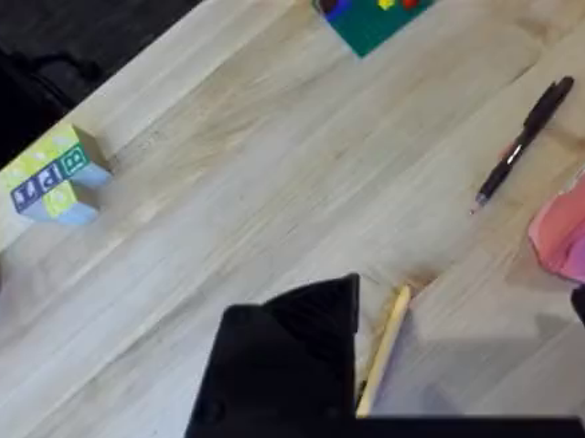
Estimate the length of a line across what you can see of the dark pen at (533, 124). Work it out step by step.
Actual size ≈ 14.1 cm
Endpoints: (471, 211), (568, 76)
Apparent size = √((568 − 471)² + (211 − 76)²) = 166 px
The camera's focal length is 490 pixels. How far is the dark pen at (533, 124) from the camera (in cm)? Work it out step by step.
Distance from the camera = focal length × actual size / apparent size = 490 × 14.1 / 166 = 41.6 cm
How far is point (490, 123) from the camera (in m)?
0.426
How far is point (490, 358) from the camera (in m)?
0.377
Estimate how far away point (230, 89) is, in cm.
49.4
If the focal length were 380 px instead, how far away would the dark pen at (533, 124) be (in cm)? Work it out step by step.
Distance from the camera = focal length × actual size / apparent size = 380 × 14.1 / 166 = 32.3 cm
